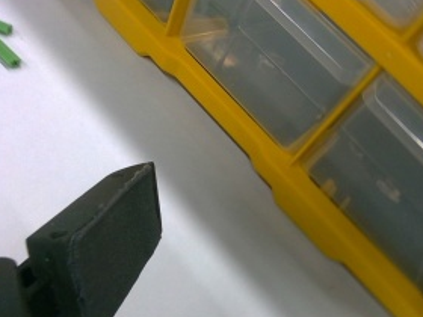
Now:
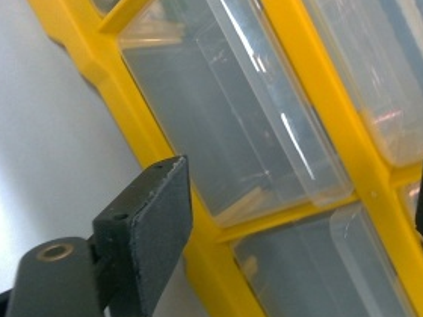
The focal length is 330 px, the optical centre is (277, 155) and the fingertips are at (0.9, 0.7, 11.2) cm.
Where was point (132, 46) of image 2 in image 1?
[190, 37]
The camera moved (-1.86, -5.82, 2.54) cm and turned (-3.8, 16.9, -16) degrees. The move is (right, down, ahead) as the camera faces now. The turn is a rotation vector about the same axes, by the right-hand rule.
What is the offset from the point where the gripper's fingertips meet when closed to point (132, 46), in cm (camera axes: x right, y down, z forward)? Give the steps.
Match in image 1: (190, 37)
Lens distortion: small
Corrected for the turn = (190, 37) rotated by (3.8, -16.9, 16) degrees = (118, -42)
Shift in y = -42 - 46 = -88 px
Pixels from centre = -42 - 155 = -197 px
Depth = (focal length × move down - pixels from centre × move ahead) / shift = (330 × (-5.82) - (-197) × 2.54) / (-88) = (-1920.6 - (-500.38)) / (-88) = -1420.22 / (-88) = 16.1 cm
Right of the camera = (x - centre x) × depth / focal length = (132 - 277) × 16.1 / 330 = -7.1 cm
Down from the camera = (y - centre y) × depth / focal length = (46 - 155) × 16.1 / 330 = -5.3 cm
Offset = (right, down, depth) - fingertips = (-7.1, -5.3, 16.1) - (0.9, 0.7, 11.2) = (-8.0, -6.0, 4.9) cm
Between the fingers? no
